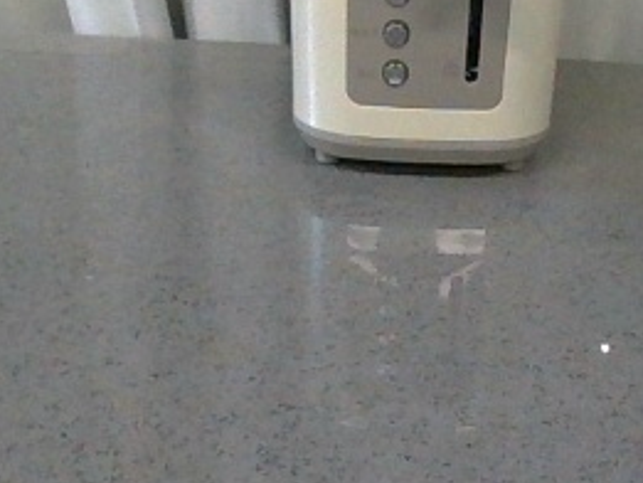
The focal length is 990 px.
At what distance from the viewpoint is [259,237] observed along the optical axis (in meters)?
0.515

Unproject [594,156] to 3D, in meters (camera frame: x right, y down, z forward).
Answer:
(0.174, -0.053, 0.621)

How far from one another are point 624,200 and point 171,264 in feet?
0.842

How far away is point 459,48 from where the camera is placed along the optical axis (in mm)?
533

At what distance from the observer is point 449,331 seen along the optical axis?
1.400 ft

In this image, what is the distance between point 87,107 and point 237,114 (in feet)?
0.344

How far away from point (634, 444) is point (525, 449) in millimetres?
41

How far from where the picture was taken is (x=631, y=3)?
785 mm

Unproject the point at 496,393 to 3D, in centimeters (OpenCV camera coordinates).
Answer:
(7.0, 6.0, 38.4)

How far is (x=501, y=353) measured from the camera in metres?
0.411

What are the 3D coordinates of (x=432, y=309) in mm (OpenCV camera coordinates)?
(51, 31, 445)

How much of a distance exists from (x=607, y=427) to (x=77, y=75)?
0.538 meters

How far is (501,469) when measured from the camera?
340mm

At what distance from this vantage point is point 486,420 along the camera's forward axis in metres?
0.367

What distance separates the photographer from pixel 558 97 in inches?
28.74

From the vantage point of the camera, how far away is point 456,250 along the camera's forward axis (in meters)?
0.501

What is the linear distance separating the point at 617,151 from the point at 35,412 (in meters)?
0.410
